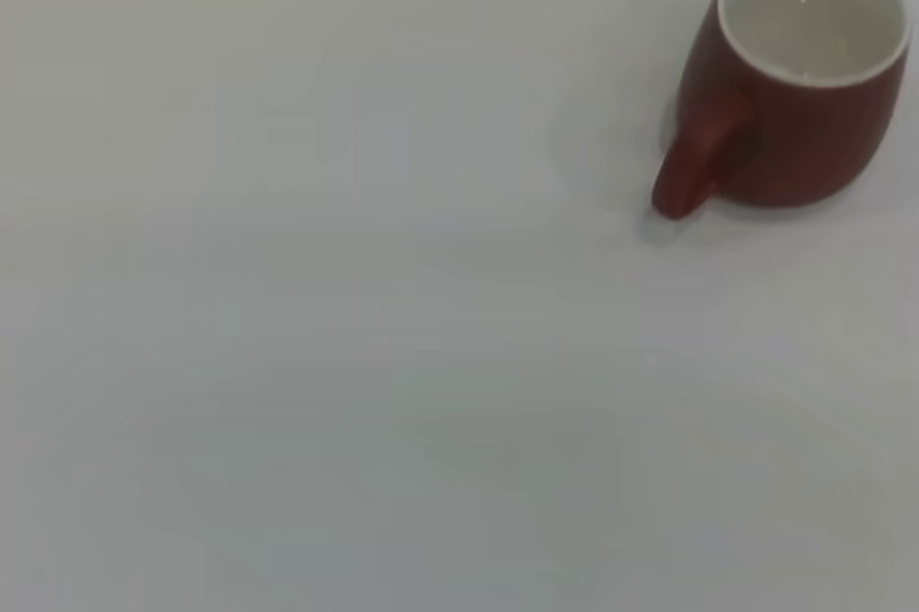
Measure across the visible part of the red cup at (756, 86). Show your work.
Actual span ≈ 8.9 cm
Edge pixels: (685, 68), (889, 121)
Span in the image = √((889 − 685)² + (121 − 68)²) = 211 px
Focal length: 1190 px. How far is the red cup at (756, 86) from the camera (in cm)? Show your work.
Distance from the camera = focal length × actual span / span in the image = 1190 × 8.9 / 211 = 50.2 cm
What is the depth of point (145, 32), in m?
0.62
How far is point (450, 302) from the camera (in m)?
0.55
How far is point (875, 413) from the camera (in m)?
0.52
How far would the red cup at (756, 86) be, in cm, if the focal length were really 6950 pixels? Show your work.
Distance from the camera = focal length × actual span / span in the image = 6950 × 8.9 / 211 = 293.2 cm
